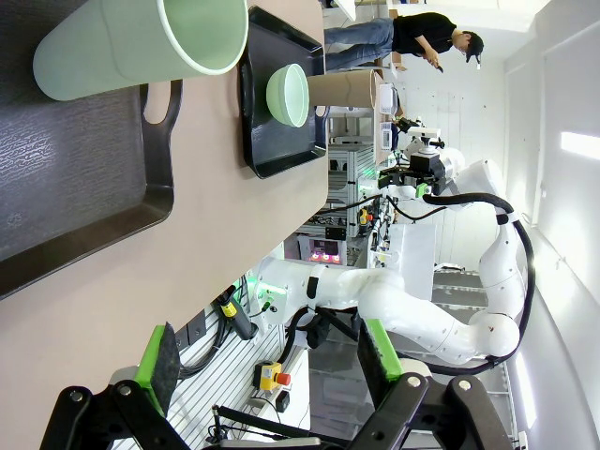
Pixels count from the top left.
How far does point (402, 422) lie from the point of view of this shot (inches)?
3 in.
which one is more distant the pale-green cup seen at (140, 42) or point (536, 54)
Point (536, 54).
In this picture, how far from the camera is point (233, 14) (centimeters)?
19 cm.
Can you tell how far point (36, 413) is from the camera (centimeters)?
21 cm.
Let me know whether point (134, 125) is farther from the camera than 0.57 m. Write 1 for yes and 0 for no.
0
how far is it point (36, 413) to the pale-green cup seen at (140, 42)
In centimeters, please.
31 cm.
